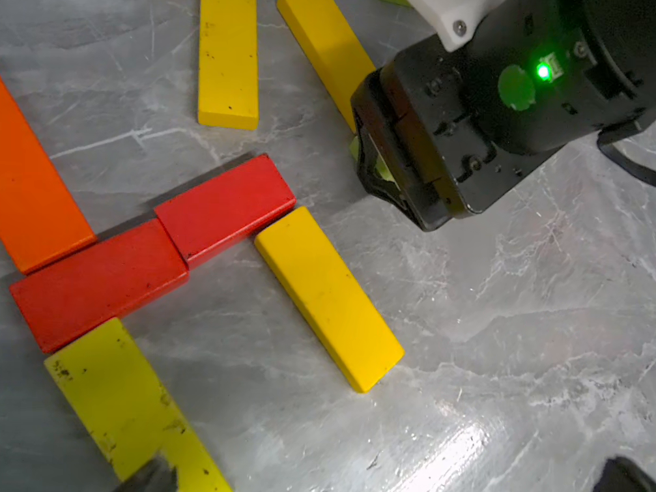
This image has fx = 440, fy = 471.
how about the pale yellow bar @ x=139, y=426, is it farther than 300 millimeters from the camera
No.
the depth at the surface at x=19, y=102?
It's roughly 229 millimeters from the lens.
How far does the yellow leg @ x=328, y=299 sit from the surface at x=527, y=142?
118 millimeters or so.
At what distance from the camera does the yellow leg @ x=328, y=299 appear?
Estimated at 223 millimeters.
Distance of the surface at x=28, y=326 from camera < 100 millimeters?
No.
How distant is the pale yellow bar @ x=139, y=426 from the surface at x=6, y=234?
It comes to 91 millimeters.
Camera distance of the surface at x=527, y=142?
155 millimeters from the camera.
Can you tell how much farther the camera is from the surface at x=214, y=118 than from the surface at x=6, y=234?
40 millimeters behind.
